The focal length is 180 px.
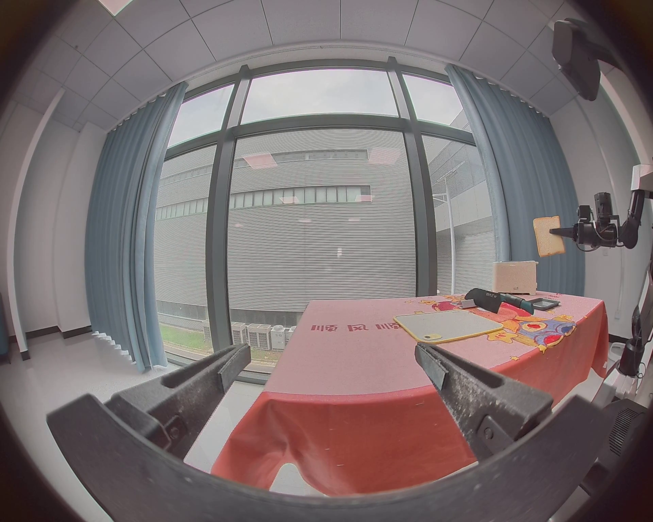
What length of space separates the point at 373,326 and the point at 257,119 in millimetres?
1746

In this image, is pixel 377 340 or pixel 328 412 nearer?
pixel 328 412

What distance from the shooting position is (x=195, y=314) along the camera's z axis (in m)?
1.172

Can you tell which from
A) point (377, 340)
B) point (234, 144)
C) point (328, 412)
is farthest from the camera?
point (234, 144)

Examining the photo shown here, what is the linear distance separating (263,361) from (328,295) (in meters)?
0.742

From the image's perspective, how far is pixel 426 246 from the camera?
3.367 ft

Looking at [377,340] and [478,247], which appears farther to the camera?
[478,247]

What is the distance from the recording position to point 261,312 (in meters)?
1.204

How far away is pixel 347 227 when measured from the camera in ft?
3.857

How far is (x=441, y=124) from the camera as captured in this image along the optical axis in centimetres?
108.2

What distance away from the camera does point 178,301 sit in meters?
1.175

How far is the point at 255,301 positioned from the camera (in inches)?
47.44

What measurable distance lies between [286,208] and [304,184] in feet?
0.718

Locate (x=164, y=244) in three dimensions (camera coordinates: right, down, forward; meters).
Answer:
(-1.387, -0.145, 1.173)

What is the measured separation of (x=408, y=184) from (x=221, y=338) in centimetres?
175.3

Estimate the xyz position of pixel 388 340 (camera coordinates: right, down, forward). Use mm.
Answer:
(131, 168, 347)

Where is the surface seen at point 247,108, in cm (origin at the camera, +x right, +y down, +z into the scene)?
(-72.9, -140.2, 121.7)

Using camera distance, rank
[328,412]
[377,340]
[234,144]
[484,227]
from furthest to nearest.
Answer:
1. [234,144]
2. [484,227]
3. [377,340]
4. [328,412]

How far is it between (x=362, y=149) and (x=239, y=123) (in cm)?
109.7

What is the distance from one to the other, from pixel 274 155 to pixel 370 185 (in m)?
0.755

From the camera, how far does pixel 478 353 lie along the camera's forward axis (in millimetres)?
232

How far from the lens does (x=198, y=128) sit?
1156 millimetres
